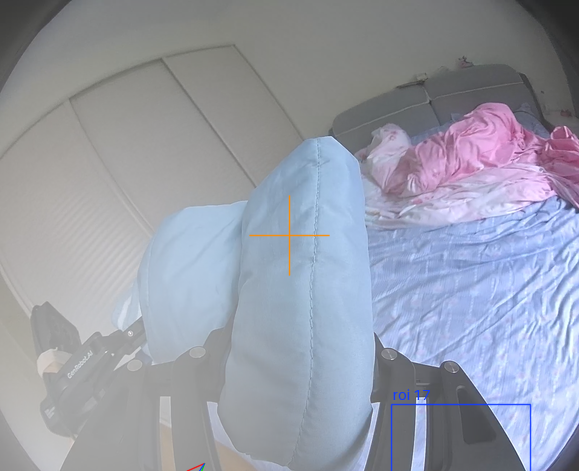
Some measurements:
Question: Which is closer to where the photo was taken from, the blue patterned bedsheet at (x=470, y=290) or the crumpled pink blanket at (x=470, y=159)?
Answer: the blue patterned bedsheet

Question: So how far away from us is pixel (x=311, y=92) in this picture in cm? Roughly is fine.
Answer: roughly 175cm

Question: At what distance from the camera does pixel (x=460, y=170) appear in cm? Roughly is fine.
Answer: roughly 58cm

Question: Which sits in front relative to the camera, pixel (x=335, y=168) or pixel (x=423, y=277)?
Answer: pixel (x=335, y=168)

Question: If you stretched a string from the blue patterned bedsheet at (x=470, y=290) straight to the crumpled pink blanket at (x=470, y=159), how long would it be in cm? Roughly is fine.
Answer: roughly 49cm

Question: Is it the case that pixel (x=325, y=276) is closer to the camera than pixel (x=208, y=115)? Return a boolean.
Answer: true

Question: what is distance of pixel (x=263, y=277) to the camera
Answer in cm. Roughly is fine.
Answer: roughly 9cm

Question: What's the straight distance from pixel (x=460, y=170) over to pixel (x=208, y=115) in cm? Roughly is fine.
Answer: roughly 168cm

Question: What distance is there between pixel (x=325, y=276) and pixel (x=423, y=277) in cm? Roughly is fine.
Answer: roughly 57cm

